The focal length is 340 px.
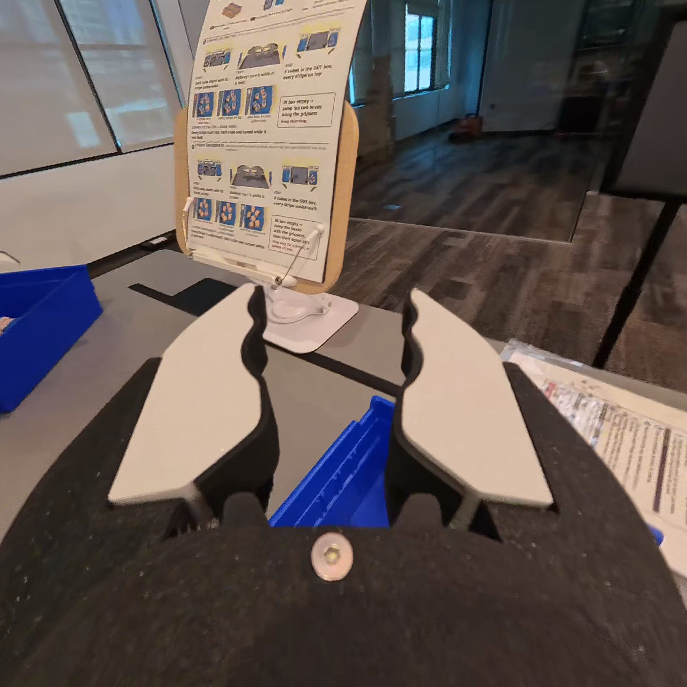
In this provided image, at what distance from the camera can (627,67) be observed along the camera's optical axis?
4214 millimetres

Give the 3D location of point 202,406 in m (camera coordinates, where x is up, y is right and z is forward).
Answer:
(-0.013, -0.031, 0.076)

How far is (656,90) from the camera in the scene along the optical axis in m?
0.60

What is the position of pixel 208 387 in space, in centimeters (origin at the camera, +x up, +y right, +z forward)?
(-1.0, -3.2, 8.1)

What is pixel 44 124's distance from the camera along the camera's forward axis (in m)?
2.24

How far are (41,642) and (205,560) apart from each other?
0.067 ft

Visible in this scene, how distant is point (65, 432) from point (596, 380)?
700 mm

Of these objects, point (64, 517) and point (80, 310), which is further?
point (80, 310)

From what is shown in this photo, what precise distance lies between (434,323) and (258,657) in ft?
0.28

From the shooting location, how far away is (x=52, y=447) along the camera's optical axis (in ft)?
1.44

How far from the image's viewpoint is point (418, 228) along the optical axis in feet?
9.29

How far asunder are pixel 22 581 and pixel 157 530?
0.02 m

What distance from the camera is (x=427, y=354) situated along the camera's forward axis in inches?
3.68

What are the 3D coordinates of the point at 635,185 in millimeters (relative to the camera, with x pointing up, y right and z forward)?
(328, 596, 697)

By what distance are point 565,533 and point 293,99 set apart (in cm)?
47.4

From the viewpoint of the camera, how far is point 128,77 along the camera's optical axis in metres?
2.55

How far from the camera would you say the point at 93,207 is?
2584 millimetres

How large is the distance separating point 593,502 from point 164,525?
0.07 meters

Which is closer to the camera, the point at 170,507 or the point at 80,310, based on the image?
the point at 170,507

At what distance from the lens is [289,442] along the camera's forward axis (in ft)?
1.38
